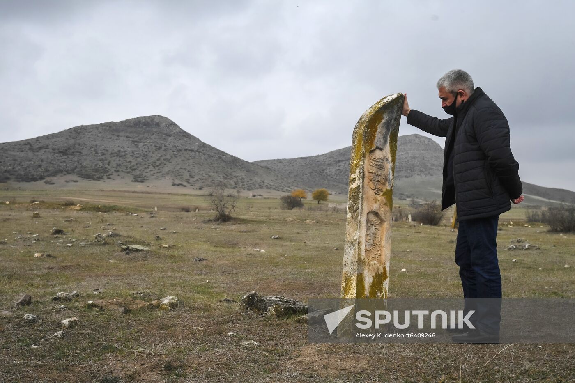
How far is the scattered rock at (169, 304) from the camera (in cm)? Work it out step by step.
Edge pixels: (160, 303), (178, 303)
Real span ≈ 24.3 cm
Apparent span = 178 - 160 = 18 px
Focal length ≈ 420 px
Depth = focal length × real span / apparent span = 420 × 24.3 / 18 = 567.0 cm
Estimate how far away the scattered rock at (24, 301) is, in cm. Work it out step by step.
Edge pixels: (15, 302), (31, 302)
Real span ≈ 21.9 cm
Apparent span = 31 - 15 = 16 px
Depth = focal length × real span / apparent span = 420 × 21.9 / 16 = 574.9 cm
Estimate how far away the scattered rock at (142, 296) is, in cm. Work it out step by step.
Edge pixels: (131, 295), (154, 295)
Real span ≈ 36.0 cm
Apparent span = 154 - 131 = 23 px
Depth = focal length × real span / apparent span = 420 × 36.0 / 23 = 657.4 cm
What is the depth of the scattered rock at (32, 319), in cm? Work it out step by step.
Edge pixels: (23, 317), (39, 319)
Real span ≈ 19.0 cm
Apparent span = √((39 - 23)² + (319 - 317)²) = 16 px
Depth = focal length × real span / apparent span = 420 × 19.0 / 16 = 498.8 cm
